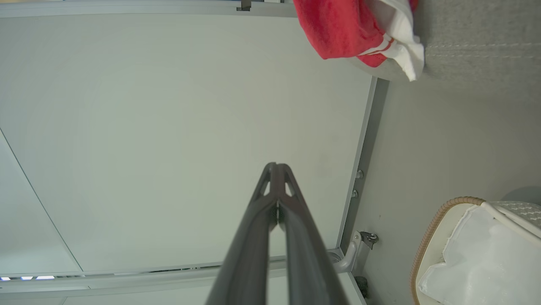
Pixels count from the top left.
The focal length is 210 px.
1. Tell me if the wall panel at (169,127) is nearer to the camera than 13 inches. Write 1 for yes and 0 for no.
0
2. How far away does the small caster at (369,238) sit from the point where this was shot? Give it in inches.
34.0 inches
3. Let me know the depth of the point at (450,65). Give it in inches.
6.8 inches
4. Does the point at (135,105) appear closer to the camera than the point at (374,176) in this picture? Write 1 for yes and 0 for no.
1
